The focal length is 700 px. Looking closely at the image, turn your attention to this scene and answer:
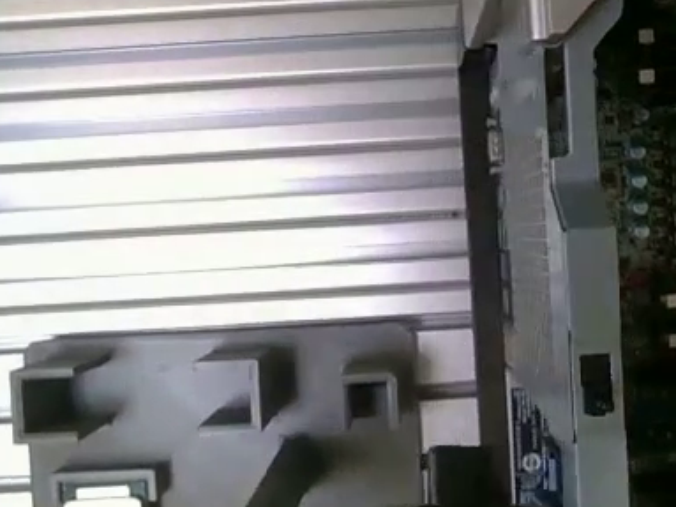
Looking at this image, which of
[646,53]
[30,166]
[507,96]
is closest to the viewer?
[507,96]

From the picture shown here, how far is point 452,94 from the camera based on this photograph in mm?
385

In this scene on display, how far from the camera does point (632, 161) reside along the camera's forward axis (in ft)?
1.16

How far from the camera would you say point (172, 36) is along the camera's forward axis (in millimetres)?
402

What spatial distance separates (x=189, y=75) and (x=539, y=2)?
0.23 meters

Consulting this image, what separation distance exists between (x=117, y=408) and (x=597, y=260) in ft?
0.95

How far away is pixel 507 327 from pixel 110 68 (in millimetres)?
262

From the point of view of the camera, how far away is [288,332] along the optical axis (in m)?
0.39

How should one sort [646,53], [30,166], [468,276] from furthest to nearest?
[30,166] → [468,276] → [646,53]

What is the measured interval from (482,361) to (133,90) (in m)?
0.25

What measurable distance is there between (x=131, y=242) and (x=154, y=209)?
23mm

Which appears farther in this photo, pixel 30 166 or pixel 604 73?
pixel 30 166

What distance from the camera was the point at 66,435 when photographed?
14.39 inches

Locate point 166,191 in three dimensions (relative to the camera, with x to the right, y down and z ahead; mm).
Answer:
(-95, -35, 403)

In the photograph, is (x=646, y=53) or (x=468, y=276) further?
(x=468, y=276)

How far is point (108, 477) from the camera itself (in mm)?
390

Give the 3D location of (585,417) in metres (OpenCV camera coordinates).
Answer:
(0.078, 0.052, 0.214)

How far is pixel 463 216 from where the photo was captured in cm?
38.6

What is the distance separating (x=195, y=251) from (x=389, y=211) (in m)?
0.11

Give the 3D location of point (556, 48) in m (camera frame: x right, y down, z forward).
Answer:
(0.074, -0.069, 0.228)

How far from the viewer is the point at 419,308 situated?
1.277 ft

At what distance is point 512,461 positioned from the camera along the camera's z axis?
0.37 metres

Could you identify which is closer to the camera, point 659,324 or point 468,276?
point 659,324
